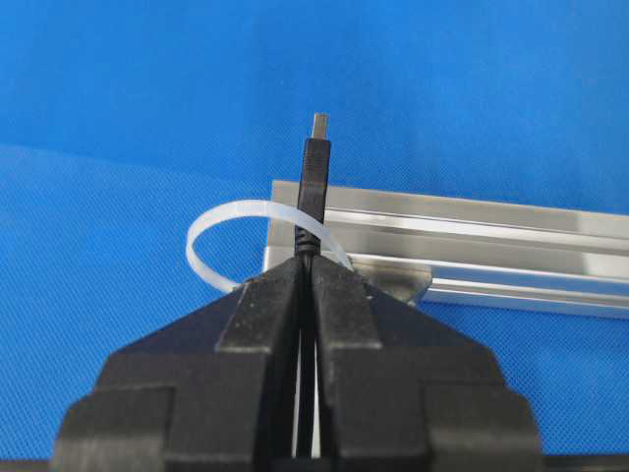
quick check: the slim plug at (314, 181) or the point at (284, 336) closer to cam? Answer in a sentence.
Of the two, the slim plug at (314, 181) and the point at (284, 336), the one nearest the camera is the point at (284, 336).
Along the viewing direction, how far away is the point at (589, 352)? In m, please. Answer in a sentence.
The point at (589, 352) is at a depth of 0.236 m.
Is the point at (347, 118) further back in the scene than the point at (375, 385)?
Yes
